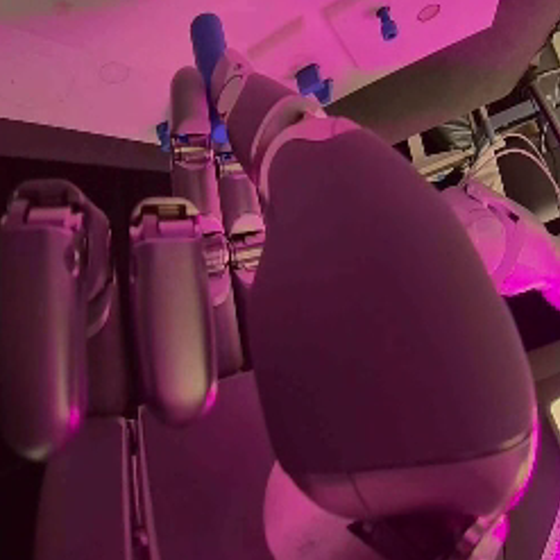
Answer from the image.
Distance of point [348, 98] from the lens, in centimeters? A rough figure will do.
35 centimeters.

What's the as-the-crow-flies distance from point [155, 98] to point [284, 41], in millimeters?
119 millimeters.

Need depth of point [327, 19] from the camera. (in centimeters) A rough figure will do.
19 centimeters.

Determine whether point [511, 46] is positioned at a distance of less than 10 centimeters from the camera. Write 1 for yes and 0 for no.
0

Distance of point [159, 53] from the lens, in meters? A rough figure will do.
0.18 meters.

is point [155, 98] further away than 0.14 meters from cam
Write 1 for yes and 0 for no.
1

